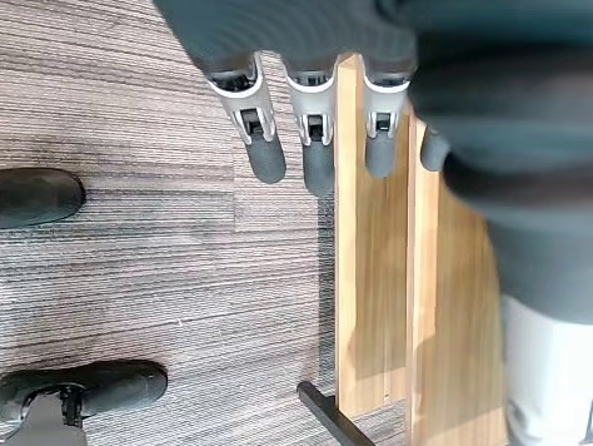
Question: Check the photo: how much farther is the spot at pixel column 13, row 234 than the spot at pixel column 393, row 21?
Answer: 419 mm

Question: From where this photo was taken, how far away is the spot at pixel column 392, row 233?
Answer: 551 mm

Question: What distance separates the spot at pixel column 70, row 5 from the camera?
Answer: 482 mm

Question: What's the camera depth reading for the spot at pixel column 148, row 306?
Answer: 536 mm

Question: Compute the depth of the spot at pixel column 194, row 258 in camera coordinates.
Answer: 553 mm

Question: How far back from the lens is the spot at pixel column 20, row 340?
Answer: 490 mm

Question: Kindly provide the distance between the spot at pixel column 13, row 234 and the spot at pixel column 393, row 21.
Answer: 539 mm

